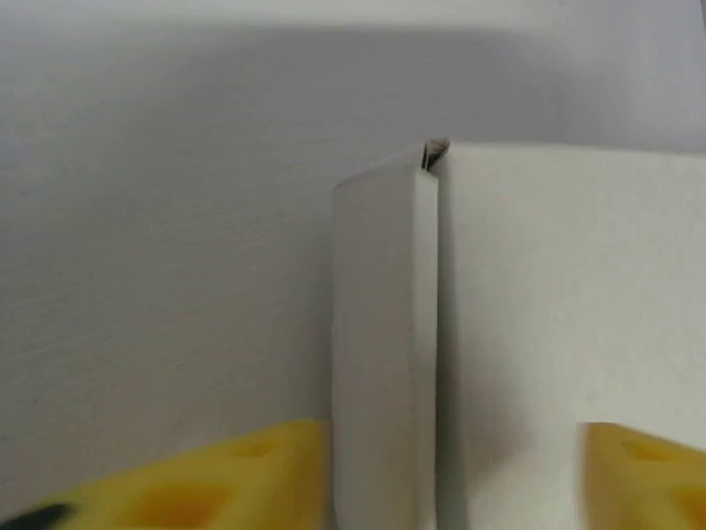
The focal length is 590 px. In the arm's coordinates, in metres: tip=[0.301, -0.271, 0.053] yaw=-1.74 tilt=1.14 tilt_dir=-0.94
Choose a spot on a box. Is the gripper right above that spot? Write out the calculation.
Box: at (532, 291)
Going straight down, the gripper lands at: (451, 448)
Error right in the image: about 0.009 m
Error up in the image: about 0.026 m
Image right, in the arm's axes = (cos(yaw), sin(yaw)) = (cos(-1.74), sin(-1.74)) = (-0.168, -0.986)
Image up, in the arm's axes = (-sin(yaw), cos(yaw)) = (0.986, -0.168)
Move = error right * image right + error up * image up = 0.009 * (-0.168, -0.986) + 0.026 * (0.986, -0.168) = (0.024, -0.013) m
New position = tip + move = (0.301, -0.271) + (0.024, -0.013) = (0.325, -0.284) m
Length of the move = sqrt(0.024^2 + (-0.013)^2) = 0.027 m
Lined up (within 0.02 m)? 0.027 >= 0.02, so no
